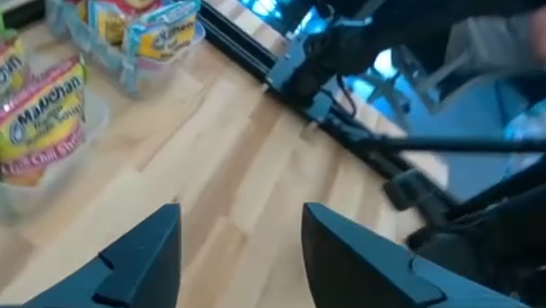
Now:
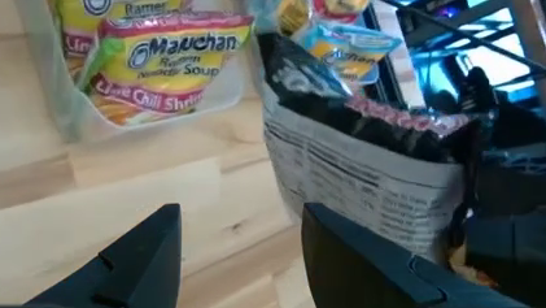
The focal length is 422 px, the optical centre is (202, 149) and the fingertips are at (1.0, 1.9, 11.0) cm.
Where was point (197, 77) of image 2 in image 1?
[69, 119]
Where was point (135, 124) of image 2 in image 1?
[50, 177]
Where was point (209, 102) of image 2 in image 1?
[91, 129]
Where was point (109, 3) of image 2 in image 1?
out of view
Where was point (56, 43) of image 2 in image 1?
out of view
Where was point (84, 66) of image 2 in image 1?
out of view
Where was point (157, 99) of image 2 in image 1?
[51, 152]
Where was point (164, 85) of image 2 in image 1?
[49, 139]
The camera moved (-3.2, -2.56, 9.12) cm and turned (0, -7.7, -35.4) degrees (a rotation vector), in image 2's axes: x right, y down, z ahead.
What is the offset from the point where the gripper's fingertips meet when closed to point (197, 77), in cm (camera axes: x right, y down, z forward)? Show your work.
In image 1: (69, 119)
Lens distortion: small
Corrected for the turn = (69, 119) rotated by (0, 7.7, 35.4) degrees = (166, 67)
Shift in x = 166 − 197 = -31 px
Pixels from centre = 166 − 202 = -36 px
Depth = (focal length × move right − pixels from centre × move ahead) / shift = (422 × (-3.2) − (-36) × 9.12) / (-31) = (-1350.4 − (-328.32)) / (-31) = -1022.08 / (-31) = 33.0 cm
Right of the camera = (x − centre x) × depth / focal length = (197 − 202) × 33.0 / 422 = -0.4 cm
Down from the camera = (y − centre y) × depth / focal length = (77 − 149) × 33.0 / 422 = -5.6 cm
From the fingertips = (right, down, depth) − fingertips = (-0.4, -5.6, 33.0) − (1.0, 1.9, 11.0) = (-1.4, -7.5, 22.0) cm
Between the fingers? no
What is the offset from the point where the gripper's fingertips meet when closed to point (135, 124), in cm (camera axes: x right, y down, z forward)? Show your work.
In image 1: (50, 177)
Lens distortion: small
Corrected for the turn = (50, 177) rotated by (0, 7.7, 35.4) degrees = (119, 103)
Shift in y = 103 − 124 = -21 px
Pixels from centre = 103 − 149 = -46 px
Depth = (focal length × move down − pixels from centre × move ahead) / shift = (422 × (-2.56) − (-46) × 9.12) / (-21) = (-1080.32 − (-419.52)) / (-21) = -660.8 / (-21) = 31.5 cm
Right of the camera = (x − centre x) × depth / focal length = (135 − 202) × 31.5 / 422 = -5.0 cm
Down from the camera = (y − centre y) × depth / focal length = (124 − 149) × 31.5 / 422 = -1.9 cm
From the fingertips = (right, down, depth) − fingertips = (-5.0, -1.9, 31.5) − (1.0, 1.9, 11.0) = (-6.0, -3.8, 20.5) cm
Between the fingers? no
